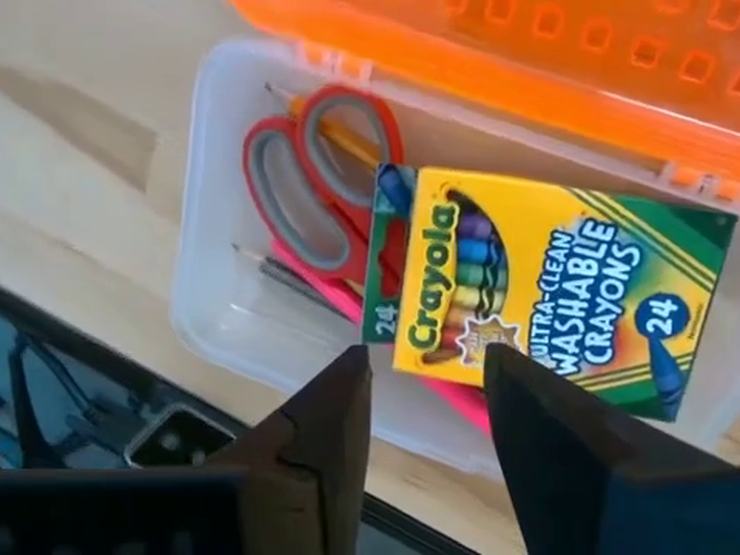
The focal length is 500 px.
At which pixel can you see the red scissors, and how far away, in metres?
(316, 162), 0.210 metres

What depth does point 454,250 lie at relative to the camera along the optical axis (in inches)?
6.61

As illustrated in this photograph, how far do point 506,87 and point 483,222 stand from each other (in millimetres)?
48

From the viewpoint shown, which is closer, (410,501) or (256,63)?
(256,63)

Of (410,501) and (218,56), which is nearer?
(218,56)

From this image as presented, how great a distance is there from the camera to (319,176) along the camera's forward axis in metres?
0.212

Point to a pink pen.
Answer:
(464, 400)

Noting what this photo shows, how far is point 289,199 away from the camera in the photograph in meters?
0.226

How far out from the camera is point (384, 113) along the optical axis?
19.6 cm

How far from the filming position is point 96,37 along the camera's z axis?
22.4 cm

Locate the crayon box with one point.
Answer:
(540, 296)

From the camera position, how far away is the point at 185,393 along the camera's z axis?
0.940 feet

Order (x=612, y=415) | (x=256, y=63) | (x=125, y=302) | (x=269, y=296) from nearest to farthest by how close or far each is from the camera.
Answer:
1. (x=612, y=415)
2. (x=256, y=63)
3. (x=269, y=296)
4. (x=125, y=302)

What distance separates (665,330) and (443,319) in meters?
0.071

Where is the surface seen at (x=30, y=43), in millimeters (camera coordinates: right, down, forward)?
(-157, -108, 235)

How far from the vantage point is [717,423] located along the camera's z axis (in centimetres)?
21.0

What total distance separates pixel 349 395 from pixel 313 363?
0.180m

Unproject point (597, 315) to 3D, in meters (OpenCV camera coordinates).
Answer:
(0.073, 0.012, 0.158)

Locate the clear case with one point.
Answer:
(232, 333)

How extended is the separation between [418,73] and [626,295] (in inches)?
3.94

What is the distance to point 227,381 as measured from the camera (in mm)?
276
